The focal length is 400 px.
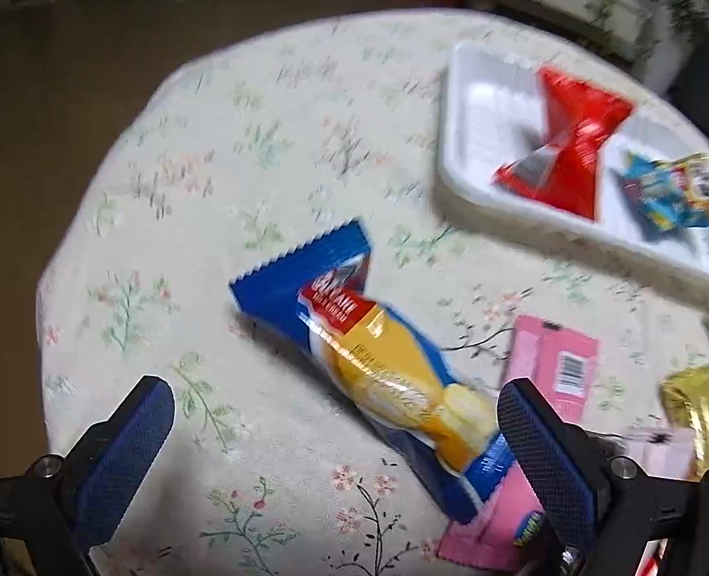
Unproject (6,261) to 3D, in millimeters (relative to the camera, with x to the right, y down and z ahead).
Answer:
(-829, -53, 689)

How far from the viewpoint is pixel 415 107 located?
10.89 inches

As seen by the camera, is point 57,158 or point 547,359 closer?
point 547,359

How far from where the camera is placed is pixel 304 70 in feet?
0.94

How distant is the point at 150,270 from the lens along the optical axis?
0.18 meters

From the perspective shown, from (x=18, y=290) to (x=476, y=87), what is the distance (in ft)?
3.10

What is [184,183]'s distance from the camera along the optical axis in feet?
0.69

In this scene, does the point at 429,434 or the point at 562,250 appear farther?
the point at 562,250

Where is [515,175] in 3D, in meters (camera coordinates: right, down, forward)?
(0.105, -0.071, 0.237)

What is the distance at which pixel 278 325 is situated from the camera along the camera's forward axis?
15.2 cm

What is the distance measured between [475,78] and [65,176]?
3.288 feet

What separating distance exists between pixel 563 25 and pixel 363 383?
2.11 metres

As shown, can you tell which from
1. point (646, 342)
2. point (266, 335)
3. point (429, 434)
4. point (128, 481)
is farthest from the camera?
point (646, 342)

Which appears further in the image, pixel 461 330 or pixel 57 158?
pixel 57 158

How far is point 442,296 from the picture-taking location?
196 mm

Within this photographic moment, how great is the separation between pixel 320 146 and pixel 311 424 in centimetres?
16.7

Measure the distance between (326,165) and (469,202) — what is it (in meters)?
0.09

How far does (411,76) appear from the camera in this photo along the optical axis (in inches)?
11.89

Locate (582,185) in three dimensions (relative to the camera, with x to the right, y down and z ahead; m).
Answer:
(0.141, -0.061, 0.212)

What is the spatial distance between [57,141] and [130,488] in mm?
1222

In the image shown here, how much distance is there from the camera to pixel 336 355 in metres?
0.14

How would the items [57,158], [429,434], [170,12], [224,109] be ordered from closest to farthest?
1. [429,434]
2. [224,109]
3. [57,158]
4. [170,12]

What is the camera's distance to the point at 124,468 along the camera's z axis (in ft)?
0.24
